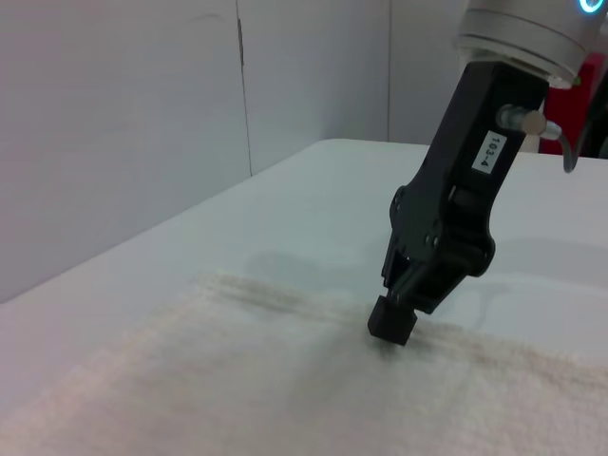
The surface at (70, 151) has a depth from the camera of 45.4 cm.
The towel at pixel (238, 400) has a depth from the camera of 32.9 cm.
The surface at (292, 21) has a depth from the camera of 69.3 cm.
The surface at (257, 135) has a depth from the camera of 67.1 cm.
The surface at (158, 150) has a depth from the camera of 53.7 cm.
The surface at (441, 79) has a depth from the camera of 121.5 cm.
